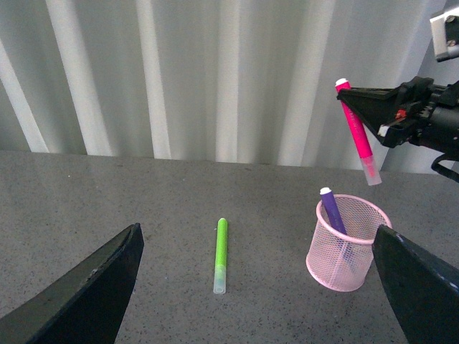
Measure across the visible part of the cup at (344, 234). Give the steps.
Physical span: about 12.7 cm
Endpoints: (321, 283), (362, 199)
Apparent span = sqrt((362 - 321)^2 + (283 - 199)^2) = 93 px
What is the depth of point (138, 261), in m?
0.10
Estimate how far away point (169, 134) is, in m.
0.62
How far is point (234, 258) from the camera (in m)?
0.42
